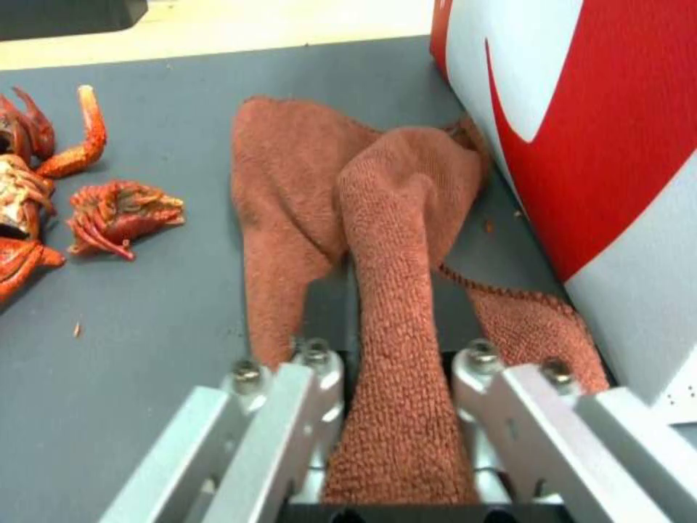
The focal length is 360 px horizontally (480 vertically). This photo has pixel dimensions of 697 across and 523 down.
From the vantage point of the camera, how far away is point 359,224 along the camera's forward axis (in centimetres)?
12.4

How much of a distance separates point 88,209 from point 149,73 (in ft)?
0.713

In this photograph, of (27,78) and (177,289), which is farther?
(27,78)

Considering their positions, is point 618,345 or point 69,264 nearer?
point 618,345

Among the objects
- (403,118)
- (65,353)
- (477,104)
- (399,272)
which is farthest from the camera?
(403,118)

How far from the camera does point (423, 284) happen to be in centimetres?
10.8

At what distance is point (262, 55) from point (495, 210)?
279 millimetres

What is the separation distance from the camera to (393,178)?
0.464ft

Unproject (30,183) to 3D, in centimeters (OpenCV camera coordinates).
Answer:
(-15.7, -3.0, 17.5)

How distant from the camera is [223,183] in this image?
223mm

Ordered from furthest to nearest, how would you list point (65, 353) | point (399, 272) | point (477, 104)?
point (477, 104) > point (65, 353) > point (399, 272)

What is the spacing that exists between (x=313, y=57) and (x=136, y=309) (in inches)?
10.59

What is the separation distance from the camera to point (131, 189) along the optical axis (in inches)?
7.05

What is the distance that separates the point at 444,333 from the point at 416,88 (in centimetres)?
24.0

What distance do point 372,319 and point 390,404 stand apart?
20 millimetres

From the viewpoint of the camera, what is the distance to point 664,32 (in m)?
0.099

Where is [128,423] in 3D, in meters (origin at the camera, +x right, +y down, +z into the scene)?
(-0.084, 0.046, 0.135)

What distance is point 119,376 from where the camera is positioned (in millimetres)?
147

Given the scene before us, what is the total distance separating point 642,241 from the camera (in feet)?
0.380

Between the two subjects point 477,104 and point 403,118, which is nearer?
point 477,104

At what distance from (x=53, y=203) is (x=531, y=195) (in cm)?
25.8

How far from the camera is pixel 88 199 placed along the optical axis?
6.80 inches

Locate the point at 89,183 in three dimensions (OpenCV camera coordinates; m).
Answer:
(-0.159, -0.037, 0.217)
